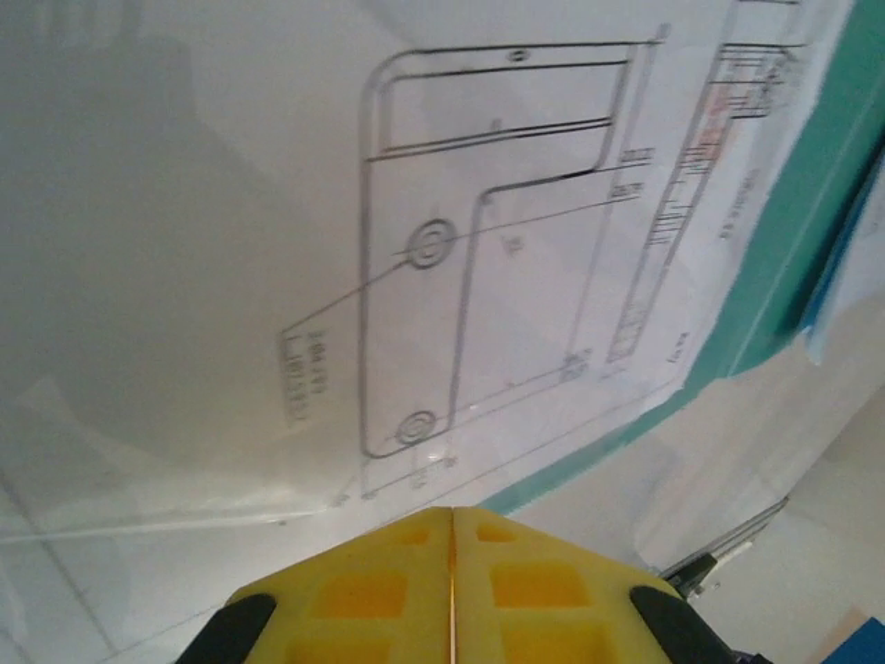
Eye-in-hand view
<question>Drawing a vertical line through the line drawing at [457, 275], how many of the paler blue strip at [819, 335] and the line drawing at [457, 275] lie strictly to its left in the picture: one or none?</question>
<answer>None</answer>
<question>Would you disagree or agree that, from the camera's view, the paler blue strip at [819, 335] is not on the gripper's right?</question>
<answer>Disagree</answer>
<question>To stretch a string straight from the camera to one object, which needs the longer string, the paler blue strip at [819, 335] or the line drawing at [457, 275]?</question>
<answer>The paler blue strip</answer>
